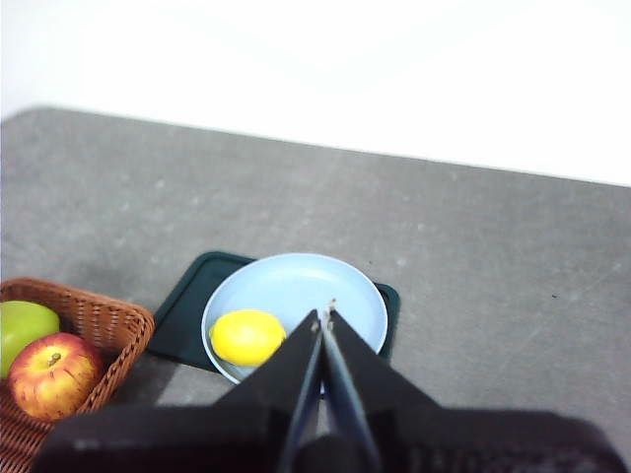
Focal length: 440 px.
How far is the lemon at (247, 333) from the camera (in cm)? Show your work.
Physical size: about 6.1 cm
Endpoints: (223, 358), (268, 313)
Size in pixels = sqrt((268 - 223)^2 + (358 - 313)^2) = 64 px
Distance from the camera = focal length * physical size / size in pixels = 440 * 6.1 / 64 = 41.9 cm
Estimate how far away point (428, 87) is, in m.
0.729
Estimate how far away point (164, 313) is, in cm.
51.6
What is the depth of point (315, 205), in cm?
69.5
